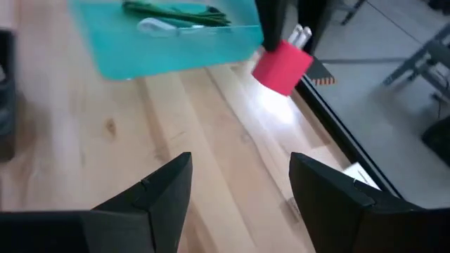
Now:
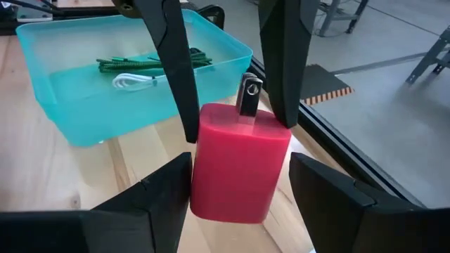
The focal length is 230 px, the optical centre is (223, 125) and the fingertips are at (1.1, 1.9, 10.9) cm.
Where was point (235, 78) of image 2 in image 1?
[250, 43]
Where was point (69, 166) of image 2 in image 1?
[102, 95]
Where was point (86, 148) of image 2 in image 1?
[116, 82]
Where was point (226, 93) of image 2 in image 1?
[240, 55]
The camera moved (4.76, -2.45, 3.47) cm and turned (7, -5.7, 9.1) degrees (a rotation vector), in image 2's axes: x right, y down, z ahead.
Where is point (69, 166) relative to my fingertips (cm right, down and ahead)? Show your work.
Match in image 1: (102, 95)
Lens distortion: small
With the camera's turn undone = (102, 95) rotated by (-7, 5.7, -9.1) degrees = (129, 141)
Shift in x = 129 − 69 = 60 px
Pixels from centre = 129 − 223 = -94 px
Depth = (focal length × move right − pixels from centre × move ahead) / shift = (230 × 4.76 − (-94) × 3.47) / 60 = (1094.8 − (-326.18)) / 60 = 1420.98 / 60 = 23.7 cm
Right of the camera ≈ -16.1 cm
Down from the camera ≈ 4.3 cm
From the fingertips = (right, down, depth) − fingertips = (-16.1, 4.3, 23.7) − (1.1, 1.9, 10.9) = (-17.2, 2.4, 12.8) cm
Would closing now pinch that exact spot? no
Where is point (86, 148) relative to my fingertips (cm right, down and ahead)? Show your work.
Match in image 1: (116, 82)
Lens distortion: small
With the camera's turn undone = (116, 82) rotated by (-7, 5.7, -9.1) degrees = (141, 126)
Shift in x = 141 − 86 = 55 px
Pixels from centre = 141 − 223 = -82 px
Depth = (focal length × move right − pixels from centre × move ahead) / shift = (230 × 4.76 − (-82) × 3.47) / 55 = (1094.8 − (-284.54)) / 55 = 1379.34 / 55 = 25.1 cm
Right of the camera ≈ -15.1 cm
Down from the camera ≈ 2.6 cm
From the fingertips = (right, down, depth) − fingertips = (-15.1, 2.6, 25.1) − (1.1, 1.9, 10.9) = (-16.2, 0.7, 14.2) cm
Would closing now pinch that exact spot? no
